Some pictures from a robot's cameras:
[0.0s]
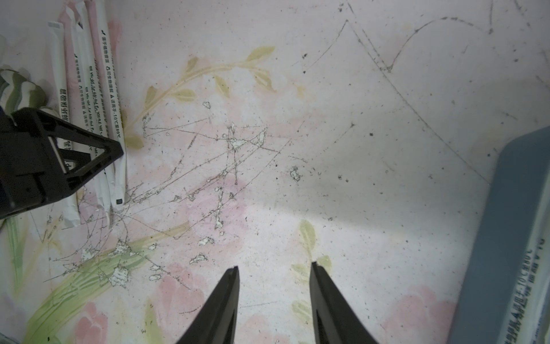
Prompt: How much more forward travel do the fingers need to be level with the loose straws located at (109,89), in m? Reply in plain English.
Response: 0.18m ahead.

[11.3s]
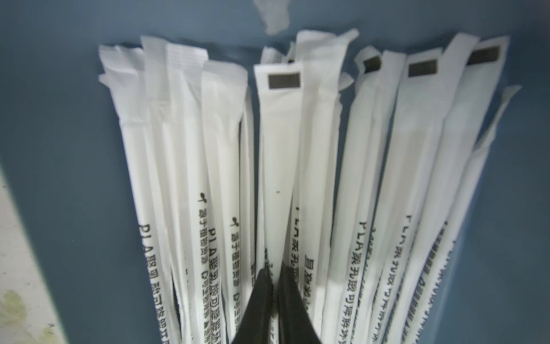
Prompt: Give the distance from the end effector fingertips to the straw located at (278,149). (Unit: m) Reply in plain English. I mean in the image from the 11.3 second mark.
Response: 0.06m from the fingertips.

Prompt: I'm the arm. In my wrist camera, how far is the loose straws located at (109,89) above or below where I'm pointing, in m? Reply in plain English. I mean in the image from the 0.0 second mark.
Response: Nudge it 0.07m up.

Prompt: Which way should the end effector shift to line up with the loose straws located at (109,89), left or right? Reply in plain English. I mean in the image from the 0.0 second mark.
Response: The answer is left.

